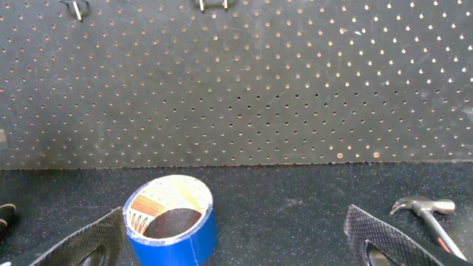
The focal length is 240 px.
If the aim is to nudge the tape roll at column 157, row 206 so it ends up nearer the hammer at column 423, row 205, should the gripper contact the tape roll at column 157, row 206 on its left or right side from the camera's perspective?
left
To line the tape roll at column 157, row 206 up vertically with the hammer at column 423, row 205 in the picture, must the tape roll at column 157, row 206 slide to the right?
yes
